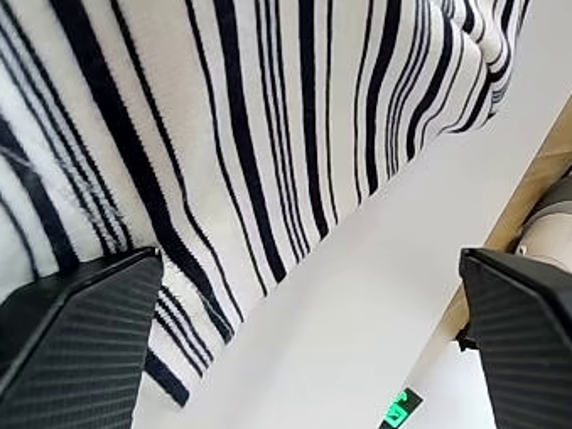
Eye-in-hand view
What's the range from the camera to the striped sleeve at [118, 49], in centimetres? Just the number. 8.0
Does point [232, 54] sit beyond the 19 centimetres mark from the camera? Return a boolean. False
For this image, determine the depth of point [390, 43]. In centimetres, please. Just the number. 12.3
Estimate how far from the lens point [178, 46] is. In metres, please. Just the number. 0.086
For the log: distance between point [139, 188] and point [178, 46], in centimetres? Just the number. 2.6
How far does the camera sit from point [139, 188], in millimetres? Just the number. 96
